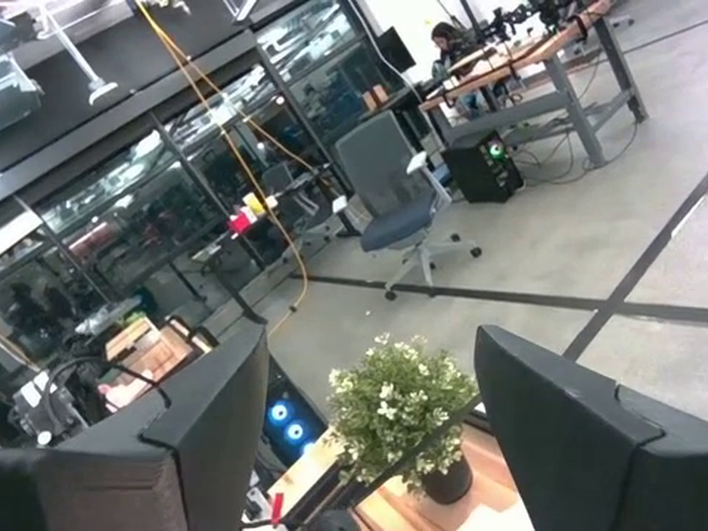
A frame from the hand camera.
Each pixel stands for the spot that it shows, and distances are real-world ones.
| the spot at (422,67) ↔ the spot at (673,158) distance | 2.33 m. |
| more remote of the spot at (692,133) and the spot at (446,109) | The spot at (446,109). |
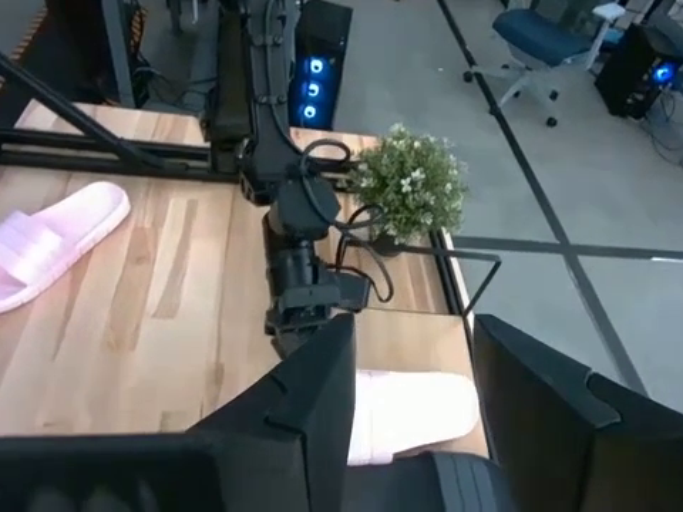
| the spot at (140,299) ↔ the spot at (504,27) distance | 2.84 m. |
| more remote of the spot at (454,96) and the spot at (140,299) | The spot at (454,96). |
